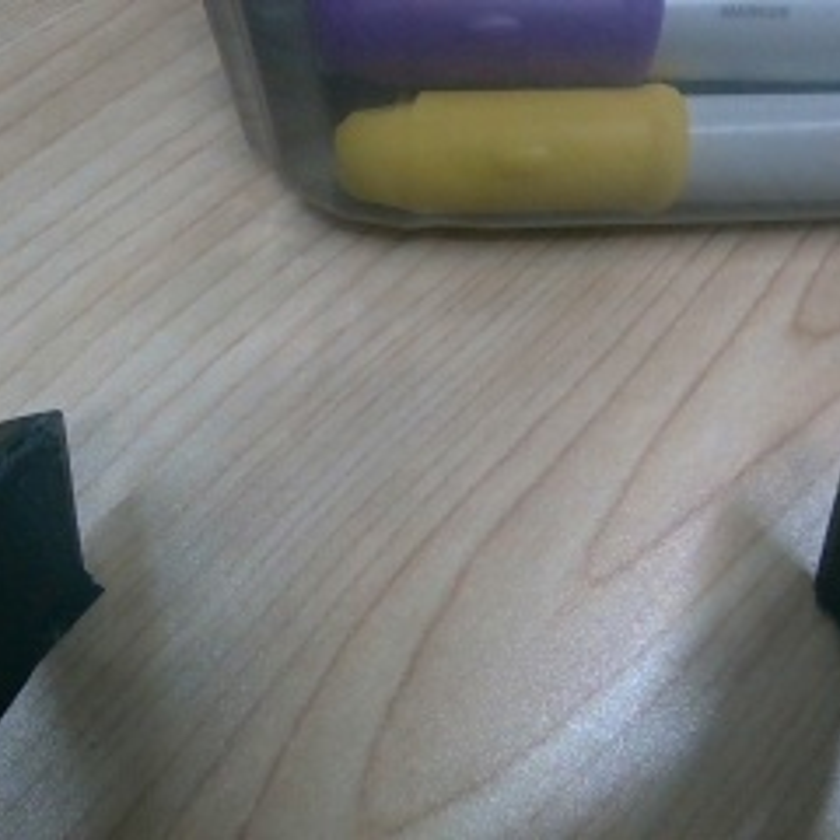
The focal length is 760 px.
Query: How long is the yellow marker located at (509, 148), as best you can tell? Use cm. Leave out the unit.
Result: 4.8
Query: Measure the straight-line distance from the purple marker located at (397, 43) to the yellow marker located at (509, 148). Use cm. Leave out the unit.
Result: 2.1
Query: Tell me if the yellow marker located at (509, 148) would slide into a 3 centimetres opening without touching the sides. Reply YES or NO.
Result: YES
